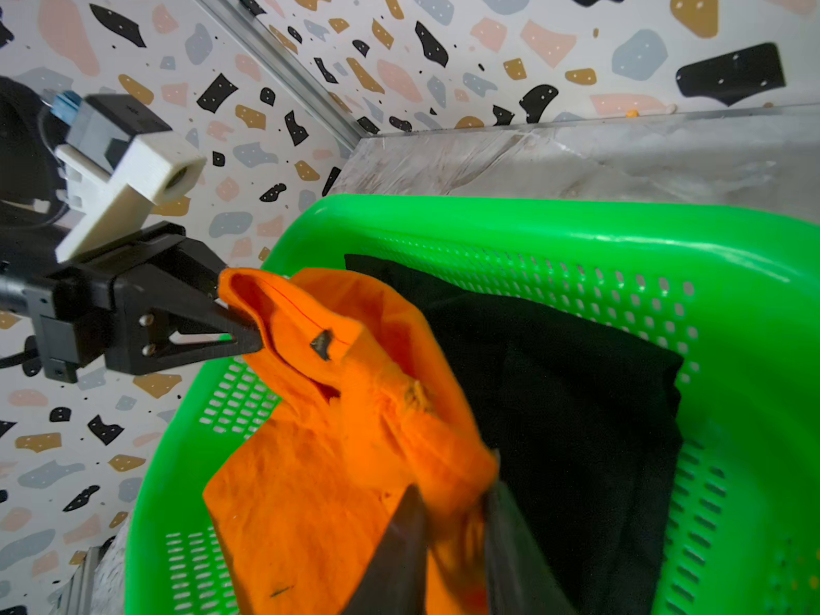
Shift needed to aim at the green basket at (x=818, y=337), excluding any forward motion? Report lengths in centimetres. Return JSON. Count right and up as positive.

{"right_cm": 9.2, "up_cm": 3.9}

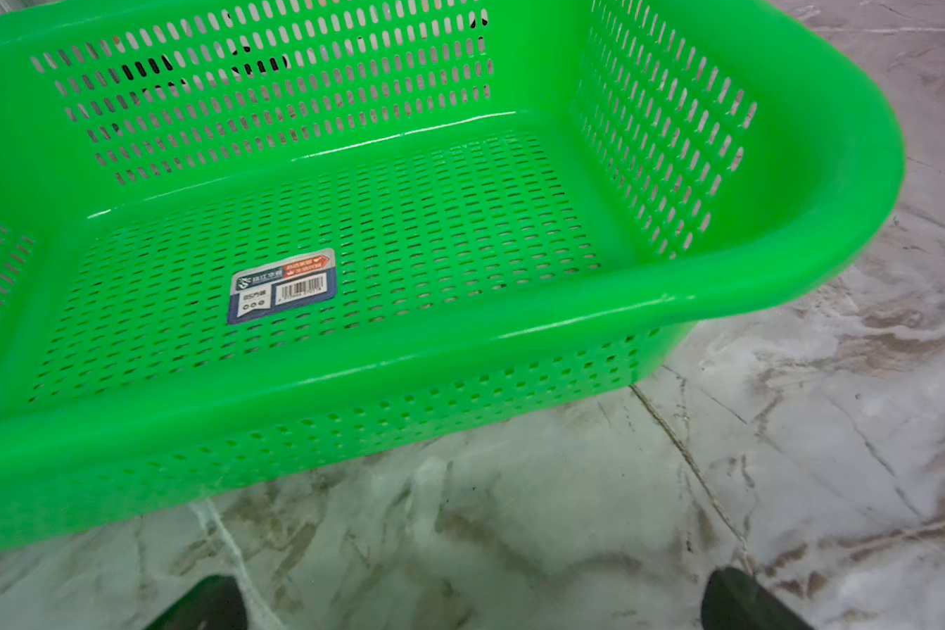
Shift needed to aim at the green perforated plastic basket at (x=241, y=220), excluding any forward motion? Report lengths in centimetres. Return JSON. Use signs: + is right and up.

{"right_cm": -13.5, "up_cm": 1.4}

